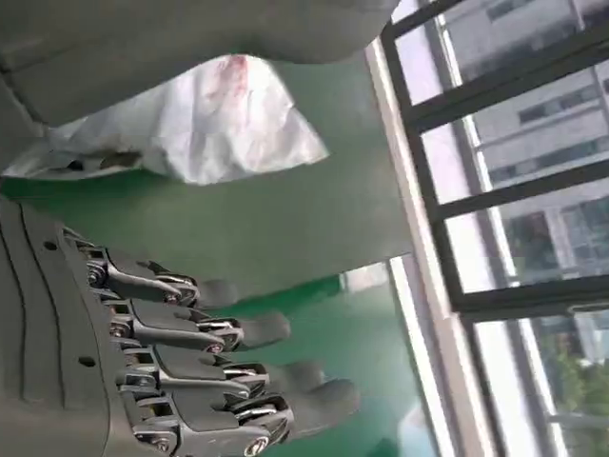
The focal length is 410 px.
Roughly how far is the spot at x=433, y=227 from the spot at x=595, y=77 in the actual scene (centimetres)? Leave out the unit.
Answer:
115.7
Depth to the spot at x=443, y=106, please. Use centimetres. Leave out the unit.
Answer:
269.3
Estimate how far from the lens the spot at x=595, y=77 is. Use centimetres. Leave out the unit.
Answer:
230.1
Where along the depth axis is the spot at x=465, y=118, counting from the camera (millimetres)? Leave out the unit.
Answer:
2659
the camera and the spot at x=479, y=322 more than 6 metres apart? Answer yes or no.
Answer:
No
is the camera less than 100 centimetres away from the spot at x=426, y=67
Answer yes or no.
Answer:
No
